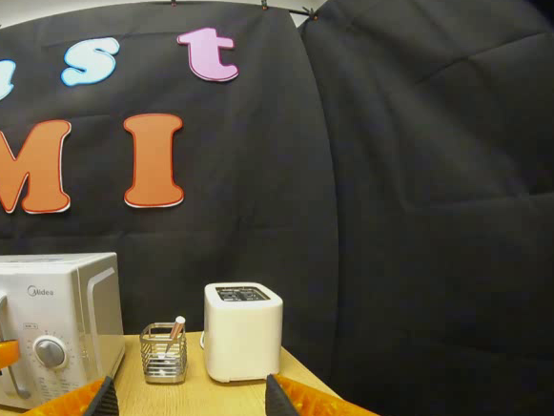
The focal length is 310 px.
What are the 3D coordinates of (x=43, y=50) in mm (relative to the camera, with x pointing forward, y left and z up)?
(676, 710, 668)

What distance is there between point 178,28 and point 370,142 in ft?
2.47

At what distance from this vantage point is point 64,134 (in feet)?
2.20

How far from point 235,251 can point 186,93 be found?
536 mm

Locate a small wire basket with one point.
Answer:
(164, 355)

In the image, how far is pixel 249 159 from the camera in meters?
0.85

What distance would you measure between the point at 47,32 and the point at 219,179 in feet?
2.98

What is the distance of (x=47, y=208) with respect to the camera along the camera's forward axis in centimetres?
63.3

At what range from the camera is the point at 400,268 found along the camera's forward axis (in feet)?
2.24

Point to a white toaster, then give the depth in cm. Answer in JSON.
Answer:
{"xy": [242, 332], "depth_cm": 40.5}

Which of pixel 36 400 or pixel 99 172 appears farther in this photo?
pixel 99 172

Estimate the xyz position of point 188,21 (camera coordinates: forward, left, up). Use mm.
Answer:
(872, 243, 775)

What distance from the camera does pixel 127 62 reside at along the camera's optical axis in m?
0.77

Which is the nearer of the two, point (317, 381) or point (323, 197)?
point (317, 381)

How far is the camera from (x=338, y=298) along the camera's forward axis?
83.3 centimetres

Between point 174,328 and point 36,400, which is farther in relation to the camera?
point 174,328

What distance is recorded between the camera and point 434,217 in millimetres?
632

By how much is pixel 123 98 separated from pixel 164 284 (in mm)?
613

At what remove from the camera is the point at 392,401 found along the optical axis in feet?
1.91
